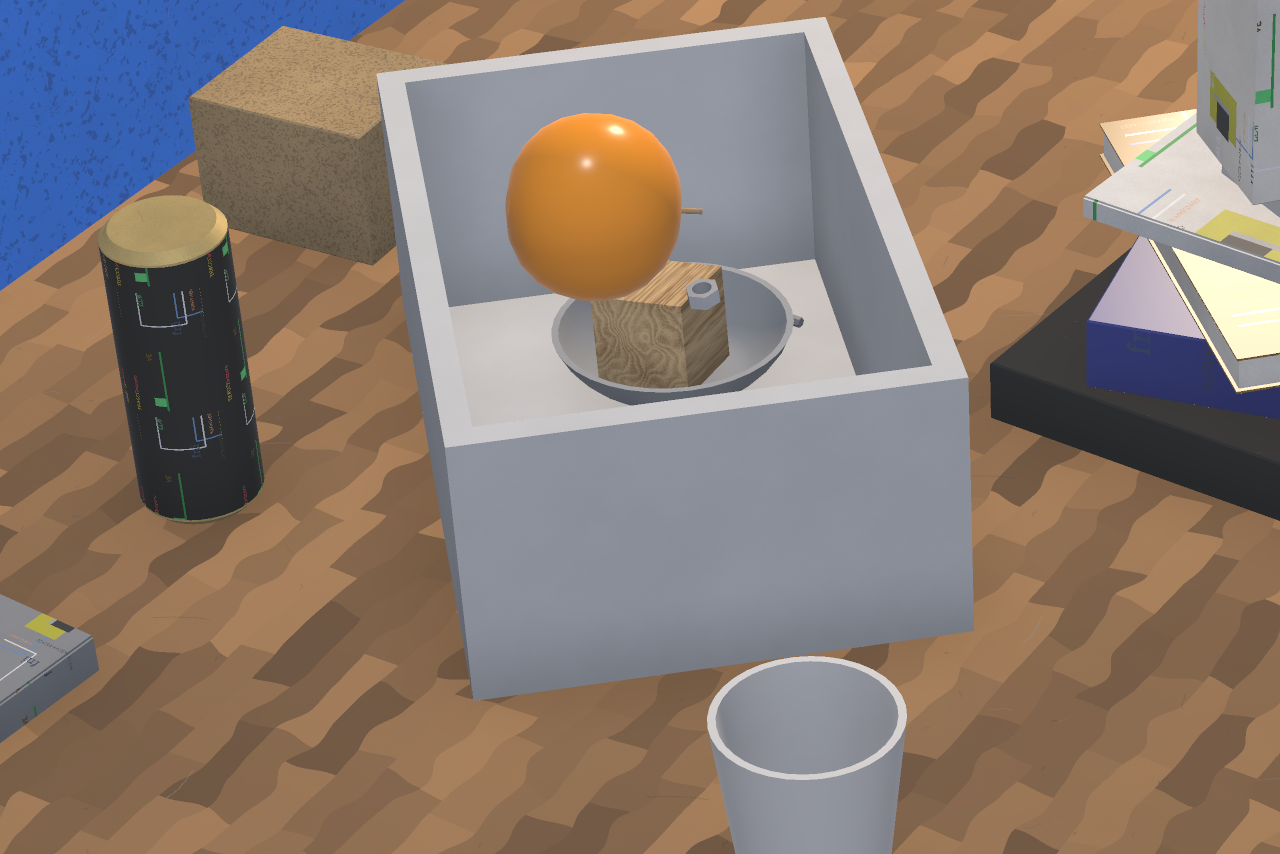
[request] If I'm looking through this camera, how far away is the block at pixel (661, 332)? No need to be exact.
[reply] 1.7 metres
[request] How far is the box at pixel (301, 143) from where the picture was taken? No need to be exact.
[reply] 1.8 metres
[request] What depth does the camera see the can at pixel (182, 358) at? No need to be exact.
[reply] 1.6 metres
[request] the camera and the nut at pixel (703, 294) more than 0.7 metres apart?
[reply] Yes
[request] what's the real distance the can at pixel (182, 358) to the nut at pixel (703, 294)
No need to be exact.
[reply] 0.2 metres
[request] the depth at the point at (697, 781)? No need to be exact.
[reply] 1.5 metres
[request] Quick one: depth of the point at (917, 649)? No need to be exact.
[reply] 1.5 metres
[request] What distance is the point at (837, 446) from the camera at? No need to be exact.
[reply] 1.5 metres
